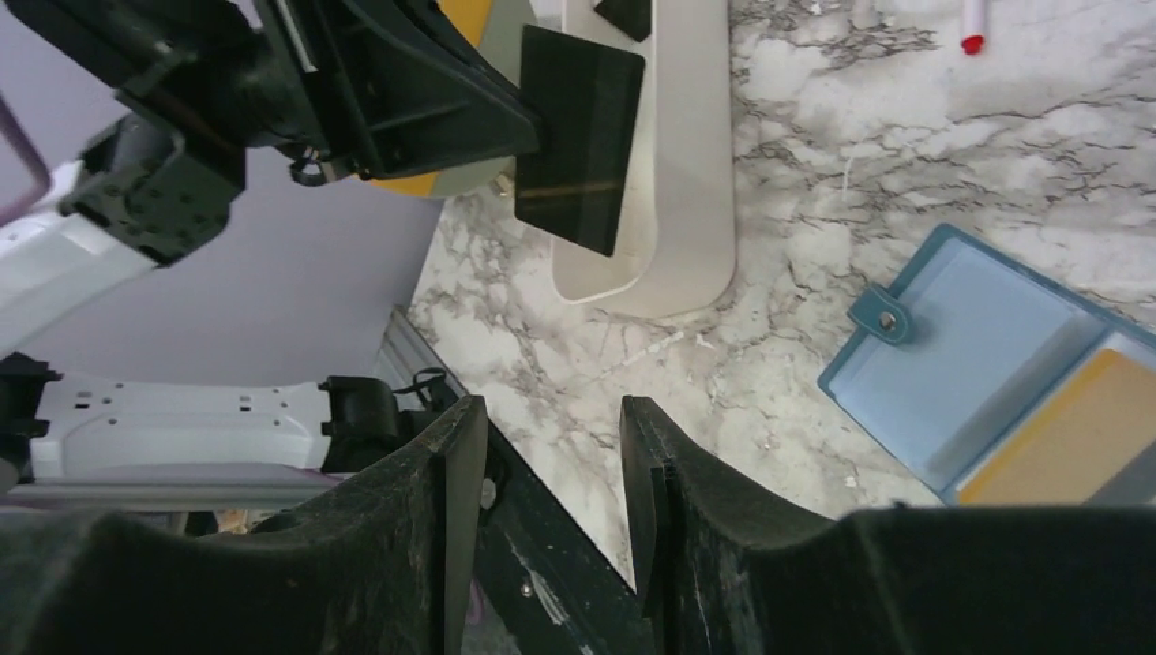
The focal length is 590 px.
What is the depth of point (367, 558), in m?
0.065
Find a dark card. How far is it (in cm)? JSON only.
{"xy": [581, 138], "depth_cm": 23.2}
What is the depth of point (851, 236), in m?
0.329
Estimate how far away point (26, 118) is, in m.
0.563
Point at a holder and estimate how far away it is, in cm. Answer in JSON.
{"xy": [975, 341], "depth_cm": 26.0}
